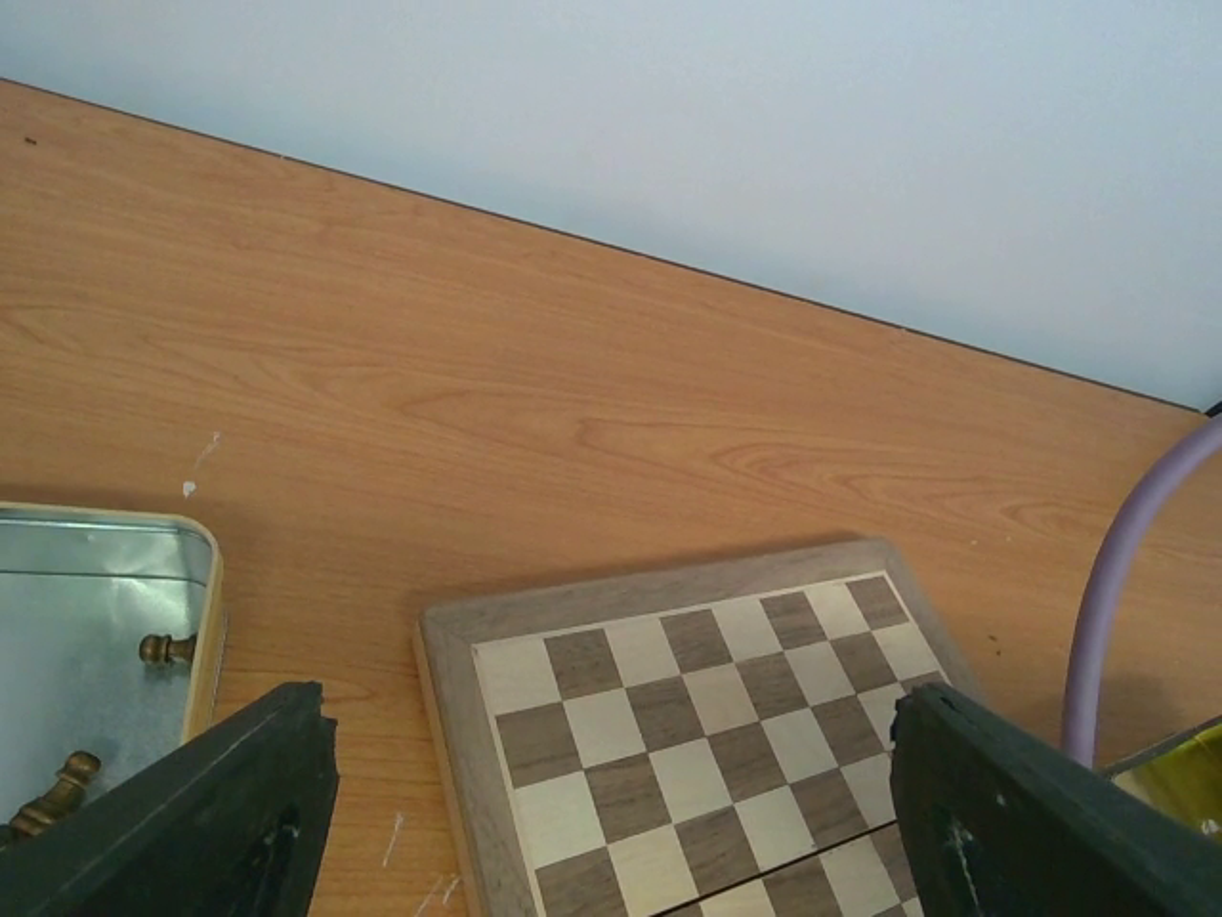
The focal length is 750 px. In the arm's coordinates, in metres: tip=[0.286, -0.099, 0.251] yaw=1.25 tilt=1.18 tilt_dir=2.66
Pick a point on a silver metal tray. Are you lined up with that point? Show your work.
Silver metal tray: at (96, 581)
Going straight down, the gripper lands: below the picture
Error right in the picture ≈ -0.143 m
Error up in the picture ≈ 0.127 m
Picture right, in the arm's axes = (cos(yaw), sin(yaw)) = (cos(1.25), sin(1.25)) = (0.315, 0.949)
Picture up, in the arm's axes = (-sin(yaw), cos(yaw)) = (-0.949, 0.315)
Move = error right × picture right + error up × picture up = -0.143 × (0.315, 0.949) + 0.127 × (-0.949, 0.315) = (-0.166, -0.096) m
Target = tip + move = (0.286, -0.099) + (-0.166, -0.096) = (0.120, -0.195) m
Distance to move = √((-0.166)² + (-0.096)²) = 0.192 m
Lined up (within 0.02 m)? 0.192 ≥ 0.02, so no
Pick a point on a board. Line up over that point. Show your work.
Board: at (663, 744)
Going straight down, the gripper lands: below the picture
Error right in the picture ≈ 0.101 m
Error up in the picture ≈ 0.085 m
Picture right, in the arm's axes = (cos(yaw), sin(yaw)) = (cos(1.25), sin(1.25)) = (0.315, 0.949)
Picture up, in the arm's axes = (-sin(yaw), cos(yaw)) = (-0.949, 0.315)
Move = error right × picture right + error up × picture up = 0.101 × (0.315, 0.949) + 0.085 × (-0.949, 0.315) = (-0.049, 0.123) m
Target = tip + move = (0.286, -0.099) + (-0.049, 0.123) = (0.237, 0.024) m
Distance to move = √((-0.049)² + 0.123²) = 0.132 m
Lined up before the move (within 0.02 m)? 0.132 ≥ 0.02, so no
